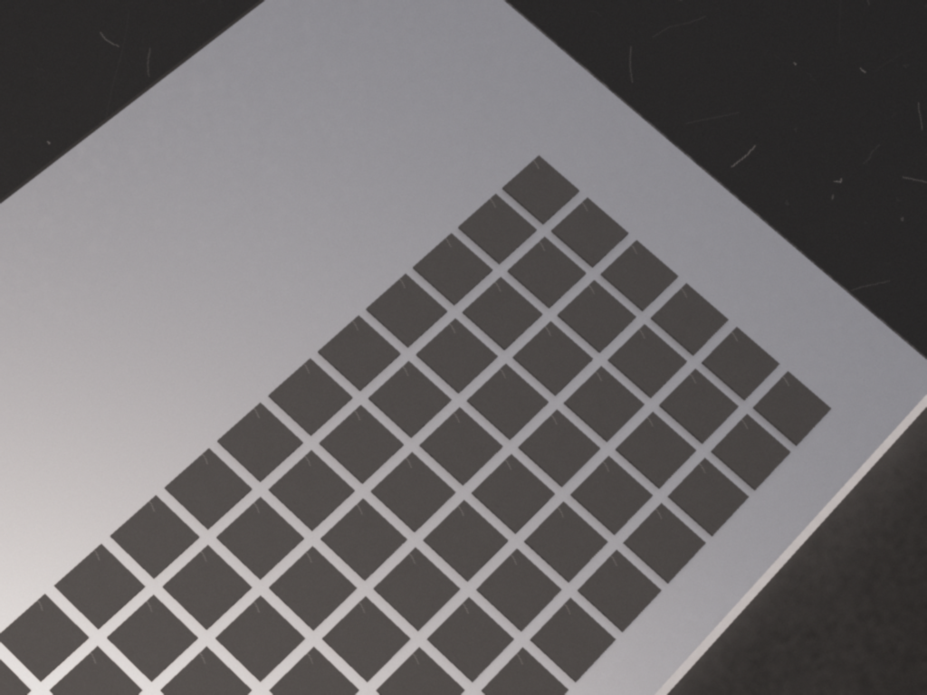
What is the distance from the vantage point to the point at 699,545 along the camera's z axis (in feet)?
1.737

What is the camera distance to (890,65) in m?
0.626

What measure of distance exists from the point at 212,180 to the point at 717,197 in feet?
0.481

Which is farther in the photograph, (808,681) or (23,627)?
(23,627)

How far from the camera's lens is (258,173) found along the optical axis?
1.834ft

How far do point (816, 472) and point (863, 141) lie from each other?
12.1 cm

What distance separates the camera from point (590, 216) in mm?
569

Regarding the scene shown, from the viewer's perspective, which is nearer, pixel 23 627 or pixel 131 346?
pixel 23 627

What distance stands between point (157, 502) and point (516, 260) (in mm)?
124

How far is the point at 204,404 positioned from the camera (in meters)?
0.526

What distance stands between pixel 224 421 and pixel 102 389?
3.3 centimetres

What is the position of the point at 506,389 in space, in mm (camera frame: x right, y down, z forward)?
(12, 11, 541)

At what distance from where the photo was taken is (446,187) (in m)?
0.567

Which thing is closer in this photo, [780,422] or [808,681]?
[808,681]

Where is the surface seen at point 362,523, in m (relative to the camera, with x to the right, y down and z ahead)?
(-0.026, 0.046, 0.517)

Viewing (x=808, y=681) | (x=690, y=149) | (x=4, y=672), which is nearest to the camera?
(x=808, y=681)

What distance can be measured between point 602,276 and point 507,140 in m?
0.050

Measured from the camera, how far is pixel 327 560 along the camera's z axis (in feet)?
1.677

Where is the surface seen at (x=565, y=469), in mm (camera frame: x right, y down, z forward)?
(27, 33, 533)

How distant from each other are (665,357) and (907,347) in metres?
0.072

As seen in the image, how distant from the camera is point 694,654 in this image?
0.514m

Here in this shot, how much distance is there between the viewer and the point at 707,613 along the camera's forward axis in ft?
1.714

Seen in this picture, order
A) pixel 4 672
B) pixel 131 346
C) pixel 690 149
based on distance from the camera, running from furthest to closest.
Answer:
pixel 690 149 → pixel 131 346 → pixel 4 672
